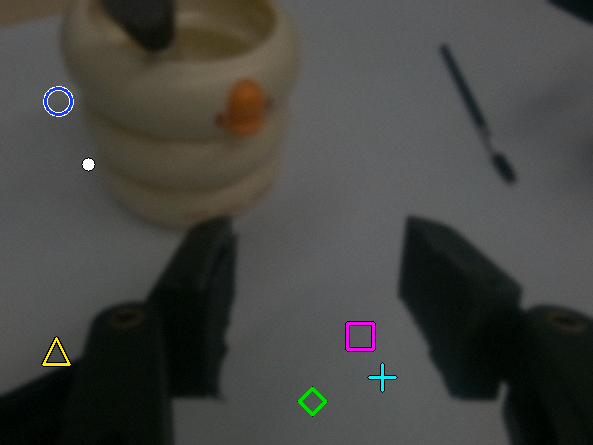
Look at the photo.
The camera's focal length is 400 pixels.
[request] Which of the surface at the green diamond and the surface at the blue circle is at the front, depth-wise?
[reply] the surface at the green diamond
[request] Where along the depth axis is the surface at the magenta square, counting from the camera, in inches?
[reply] 8.1 inches
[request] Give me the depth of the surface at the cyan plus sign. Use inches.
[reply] 7.7 inches
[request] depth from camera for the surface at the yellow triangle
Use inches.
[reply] 6.9 inches
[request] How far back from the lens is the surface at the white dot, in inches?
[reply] 9.2 inches
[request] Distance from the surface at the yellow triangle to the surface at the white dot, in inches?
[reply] 4.4 inches
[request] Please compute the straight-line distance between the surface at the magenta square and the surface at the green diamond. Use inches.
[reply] 1.6 inches
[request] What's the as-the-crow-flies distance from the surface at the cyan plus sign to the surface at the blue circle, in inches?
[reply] 10.2 inches
